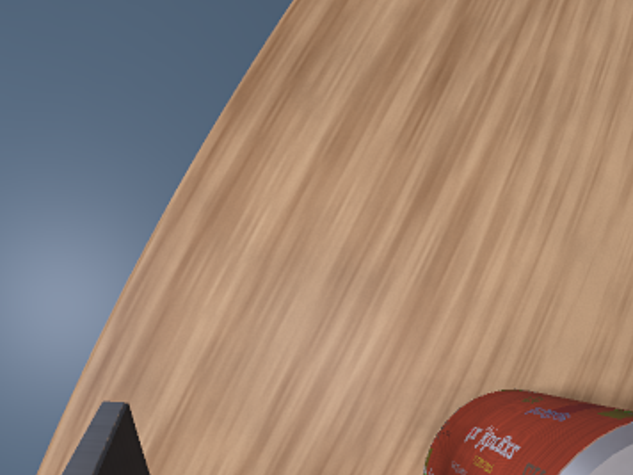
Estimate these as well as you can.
How far does the camera sit from the spot at pixel (505, 2), in millimeters? Roughly is fine. Just the number.
261
Where along the depth axis is the spot at pixel (548, 308), counting from the camera, in millimeters? Roughly is fine. Just the number.
237
What's the depth to the spot at pixel (344, 155), in millimeters? Roughly is fine. Just the number.
243
